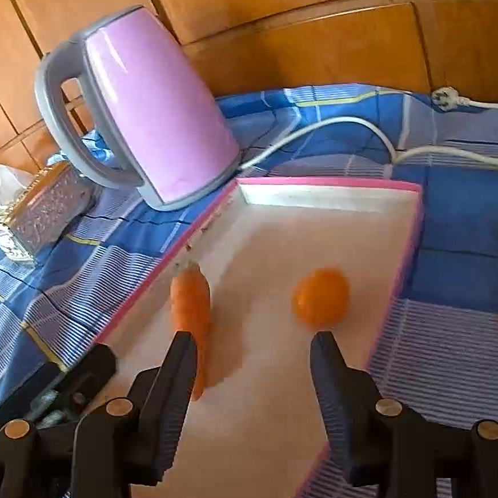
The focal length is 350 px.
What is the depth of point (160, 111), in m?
0.351
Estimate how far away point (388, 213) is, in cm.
27.4
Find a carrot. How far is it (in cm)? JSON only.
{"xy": [192, 299], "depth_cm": 23.7}
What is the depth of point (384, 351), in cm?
19.8
